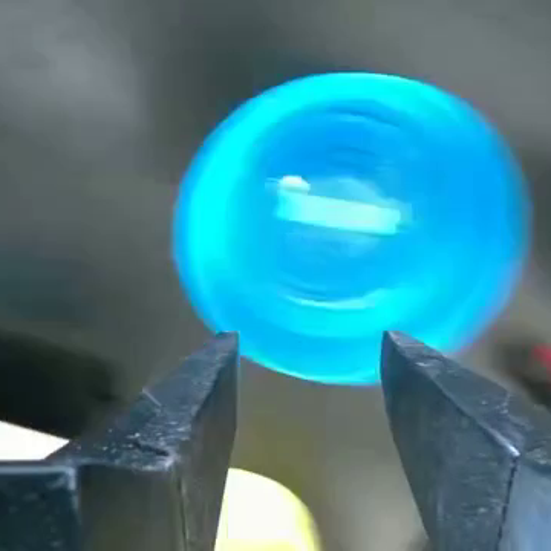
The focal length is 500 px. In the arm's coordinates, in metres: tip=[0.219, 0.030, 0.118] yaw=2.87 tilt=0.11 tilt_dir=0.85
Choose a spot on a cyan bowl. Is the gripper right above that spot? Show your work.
Cyan bowl: at (352, 228)
Where the gripper would land: (315, 199)
Error right in the picture ~ 0.017 m
Error up in the picture ~ -0.013 m
Picture right, in the arm's axes = (cos(yaw), sin(yaw)) = (cos(2.87), sin(2.87)) = (-0.963, 0.268)
Picture up, in the arm's axes = (-sin(yaw), cos(yaw)) = (-0.268, -0.963)
Move = error right * picture right + error up * picture up = 0.017 * (-0.963, 0.268) + (-0.013) * (-0.268, -0.963) = (-0.013, 0.017) m
New position = tip + move = (0.219, 0.030) + (-0.013, 0.017) = (0.206, 0.047) m
Length of the move = sqrt((-0.013)**2 + 0.017**2) = 0.021 m
Lined up (within 0.02 m)? 0.021 >= 0.02, so no
